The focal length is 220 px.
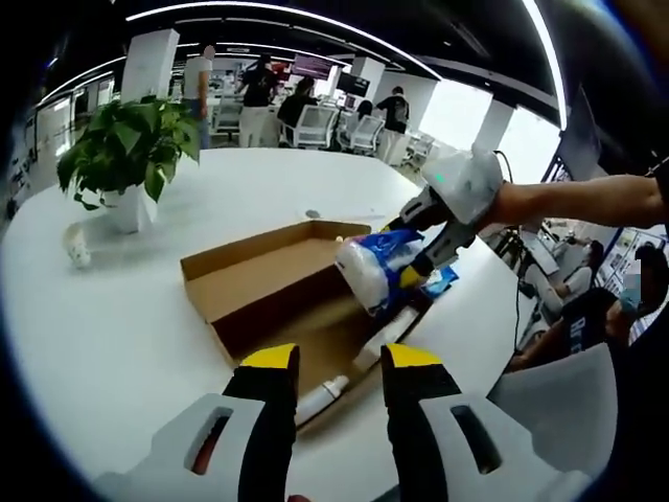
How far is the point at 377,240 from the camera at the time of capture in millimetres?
270

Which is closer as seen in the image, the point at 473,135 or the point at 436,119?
the point at 473,135

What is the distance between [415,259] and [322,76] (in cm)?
353.7

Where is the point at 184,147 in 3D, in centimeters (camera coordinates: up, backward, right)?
(23.0, -36.9, -36.0)

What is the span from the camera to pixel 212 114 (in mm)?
2270

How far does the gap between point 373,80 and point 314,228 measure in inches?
256.47

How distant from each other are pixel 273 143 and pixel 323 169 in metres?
2.353

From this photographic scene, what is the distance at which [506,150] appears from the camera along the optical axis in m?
3.459

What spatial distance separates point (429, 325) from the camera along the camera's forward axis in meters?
0.406

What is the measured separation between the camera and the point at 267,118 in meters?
2.412

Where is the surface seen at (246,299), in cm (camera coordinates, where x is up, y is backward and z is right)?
(-6.3, -25.3, -12.0)

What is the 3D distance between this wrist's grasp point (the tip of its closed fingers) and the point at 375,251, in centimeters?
15.1

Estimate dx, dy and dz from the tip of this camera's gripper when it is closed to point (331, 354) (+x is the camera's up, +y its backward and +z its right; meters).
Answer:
(-0.110, -0.188, -0.014)

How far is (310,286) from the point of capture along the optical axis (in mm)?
327

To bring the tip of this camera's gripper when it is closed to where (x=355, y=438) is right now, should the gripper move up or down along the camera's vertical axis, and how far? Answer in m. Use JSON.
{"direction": "down", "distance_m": 0.205}

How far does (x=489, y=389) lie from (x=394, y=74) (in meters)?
7.438

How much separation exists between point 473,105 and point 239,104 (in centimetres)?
493.7

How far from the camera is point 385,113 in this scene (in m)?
3.171

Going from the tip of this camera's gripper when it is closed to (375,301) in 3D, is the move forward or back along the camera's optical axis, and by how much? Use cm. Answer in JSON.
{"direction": "forward", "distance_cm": 12.4}

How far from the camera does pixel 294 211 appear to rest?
22.71 inches

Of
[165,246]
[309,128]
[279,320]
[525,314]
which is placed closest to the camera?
[279,320]

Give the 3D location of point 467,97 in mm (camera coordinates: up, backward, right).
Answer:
(3657, -3762, 3032)

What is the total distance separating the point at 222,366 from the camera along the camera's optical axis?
0.799 feet

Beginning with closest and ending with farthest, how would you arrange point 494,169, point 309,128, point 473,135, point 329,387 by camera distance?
1. point 494,169
2. point 329,387
3. point 309,128
4. point 473,135

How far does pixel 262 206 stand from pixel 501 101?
18.351 feet

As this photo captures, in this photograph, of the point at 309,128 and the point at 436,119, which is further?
the point at 436,119

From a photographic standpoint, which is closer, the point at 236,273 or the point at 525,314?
the point at 236,273
